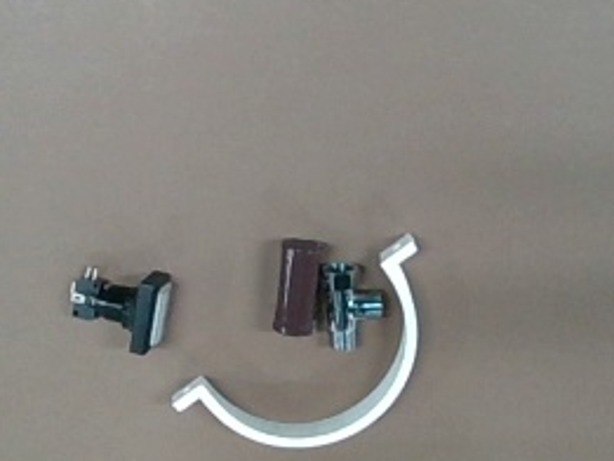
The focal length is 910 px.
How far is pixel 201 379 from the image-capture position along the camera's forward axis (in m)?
0.634

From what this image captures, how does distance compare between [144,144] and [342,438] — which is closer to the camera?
[144,144]

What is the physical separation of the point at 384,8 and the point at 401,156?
0.321ft

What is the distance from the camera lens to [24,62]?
59.0 centimetres

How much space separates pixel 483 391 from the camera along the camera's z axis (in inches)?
25.57

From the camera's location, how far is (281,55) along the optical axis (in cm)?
59.3

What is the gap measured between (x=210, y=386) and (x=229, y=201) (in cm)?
13.1

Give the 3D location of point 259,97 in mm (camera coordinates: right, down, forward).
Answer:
(-31, -88, 600)

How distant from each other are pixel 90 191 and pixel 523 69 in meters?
0.299

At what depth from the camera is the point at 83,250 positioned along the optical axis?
62.0cm

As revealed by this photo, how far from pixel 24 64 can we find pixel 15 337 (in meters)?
0.189

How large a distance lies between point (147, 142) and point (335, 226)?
139 millimetres

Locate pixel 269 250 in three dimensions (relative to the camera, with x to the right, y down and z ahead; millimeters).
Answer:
(-26, 13, 623)

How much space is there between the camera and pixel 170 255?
622mm

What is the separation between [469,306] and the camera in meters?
0.635

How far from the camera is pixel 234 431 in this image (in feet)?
2.140

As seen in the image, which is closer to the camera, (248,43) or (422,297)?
(248,43)

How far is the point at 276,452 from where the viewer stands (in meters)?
0.657

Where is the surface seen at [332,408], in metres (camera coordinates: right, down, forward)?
(0.018, 0.125, 0.650)
